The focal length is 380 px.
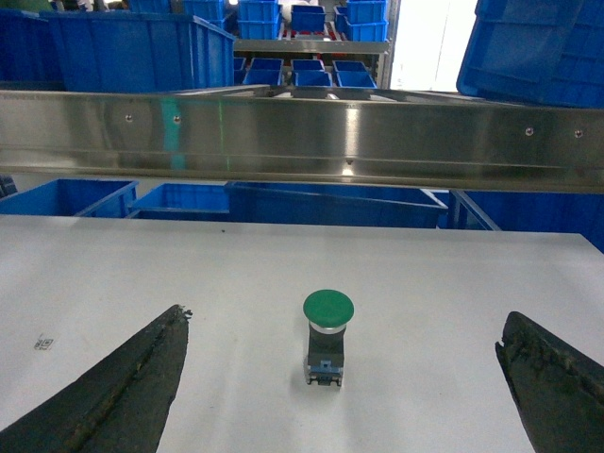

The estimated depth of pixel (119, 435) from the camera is 7.1 centimeters.
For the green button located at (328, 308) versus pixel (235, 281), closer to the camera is the green button located at (328, 308).
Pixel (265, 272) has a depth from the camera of 44.3 centimeters.
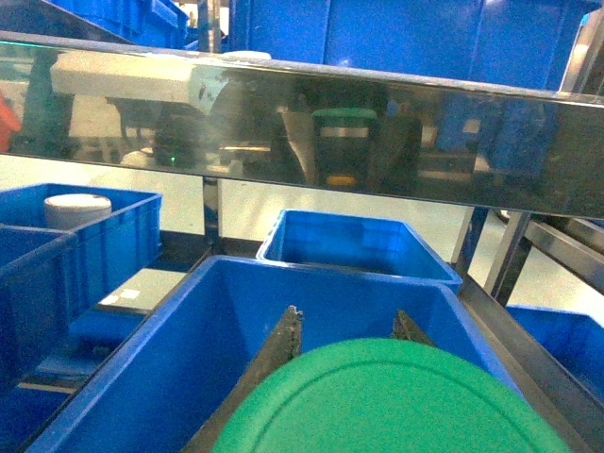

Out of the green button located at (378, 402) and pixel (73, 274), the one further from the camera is pixel (73, 274).
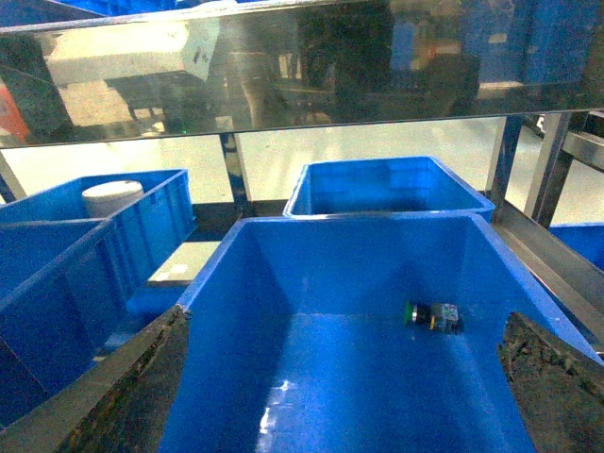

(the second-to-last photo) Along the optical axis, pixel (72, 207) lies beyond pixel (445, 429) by 82.8 centimeters.
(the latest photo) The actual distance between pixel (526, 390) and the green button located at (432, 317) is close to 49.1 centimeters.
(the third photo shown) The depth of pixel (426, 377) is 49.4 centimeters.
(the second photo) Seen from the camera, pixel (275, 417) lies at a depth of 6.4 centimeters.
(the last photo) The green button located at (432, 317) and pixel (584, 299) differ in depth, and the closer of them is the green button located at (432, 317).
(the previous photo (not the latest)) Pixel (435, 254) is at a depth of 74.5 centimeters.
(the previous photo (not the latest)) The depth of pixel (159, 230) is 100.8 centimeters.
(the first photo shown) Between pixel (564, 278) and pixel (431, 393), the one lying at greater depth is pixel (564, 278).
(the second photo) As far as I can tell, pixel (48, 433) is 24.4 centimeters from the camera.
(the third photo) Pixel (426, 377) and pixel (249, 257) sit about 29.3 centimeters from each other.
